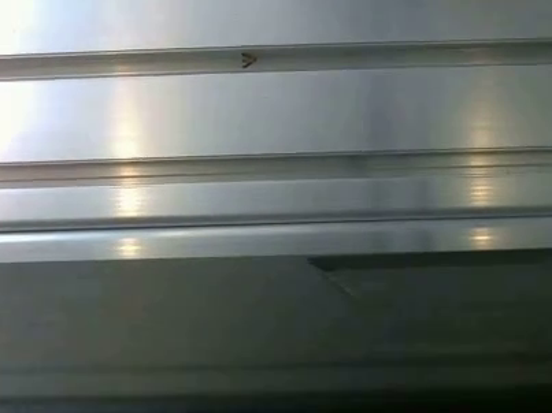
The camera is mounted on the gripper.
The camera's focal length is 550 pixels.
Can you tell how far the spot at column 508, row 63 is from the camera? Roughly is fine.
Looks like 8 in.
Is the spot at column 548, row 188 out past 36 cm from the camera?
nope
